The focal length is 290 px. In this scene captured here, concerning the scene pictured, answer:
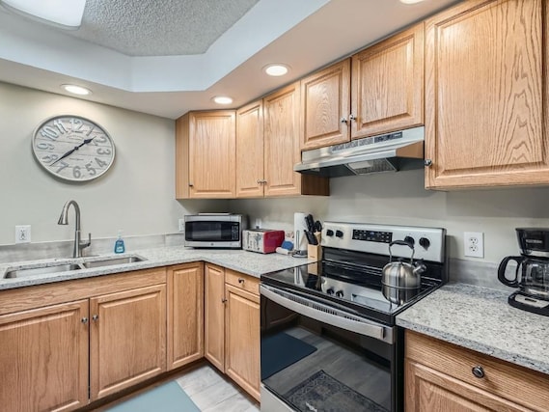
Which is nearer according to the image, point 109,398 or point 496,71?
point 496,71

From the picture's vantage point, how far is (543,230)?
1.01m

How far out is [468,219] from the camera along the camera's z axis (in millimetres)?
1394

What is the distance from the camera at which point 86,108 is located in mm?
2242

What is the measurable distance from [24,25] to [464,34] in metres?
2.30

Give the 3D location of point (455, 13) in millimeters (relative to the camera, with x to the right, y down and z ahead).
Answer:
(748, -792, 1170)

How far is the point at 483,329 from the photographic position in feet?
2.93

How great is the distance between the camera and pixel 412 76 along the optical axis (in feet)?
4.30

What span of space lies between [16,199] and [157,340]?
135cm

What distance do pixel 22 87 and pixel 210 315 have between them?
2.05 m

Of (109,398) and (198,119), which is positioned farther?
(198,119)

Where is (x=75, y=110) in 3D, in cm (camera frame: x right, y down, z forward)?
(-151, -73, 220)

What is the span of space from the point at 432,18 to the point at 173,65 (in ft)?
5.44

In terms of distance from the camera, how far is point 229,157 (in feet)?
7.86

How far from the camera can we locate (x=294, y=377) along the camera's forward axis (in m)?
1.38

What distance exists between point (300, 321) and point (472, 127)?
111cm

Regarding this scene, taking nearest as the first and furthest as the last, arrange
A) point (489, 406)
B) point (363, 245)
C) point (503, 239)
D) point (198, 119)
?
point (489, 406) → point (503, 239) → point (363, 245) → point (198, 119)

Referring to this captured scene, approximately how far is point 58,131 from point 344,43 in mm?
2064

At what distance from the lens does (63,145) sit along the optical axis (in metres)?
2.12

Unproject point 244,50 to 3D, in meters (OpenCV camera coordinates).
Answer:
(-0.17, -0.90, 1.66)

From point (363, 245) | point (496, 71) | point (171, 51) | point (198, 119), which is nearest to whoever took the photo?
point (496, 71)

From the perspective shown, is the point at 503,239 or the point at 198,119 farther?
the point at 198,119

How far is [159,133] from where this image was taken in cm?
264
